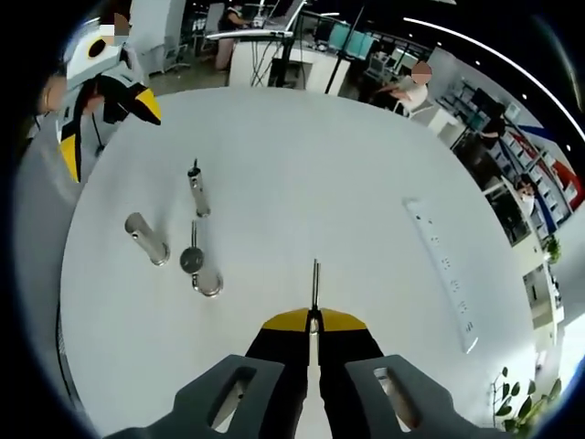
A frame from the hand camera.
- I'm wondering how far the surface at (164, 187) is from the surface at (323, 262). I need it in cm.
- 23cm
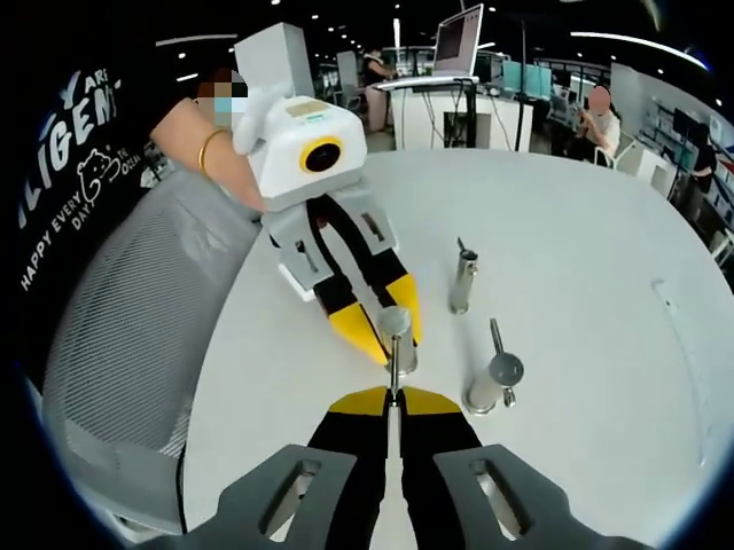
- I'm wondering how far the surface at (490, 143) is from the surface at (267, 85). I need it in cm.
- 210cm
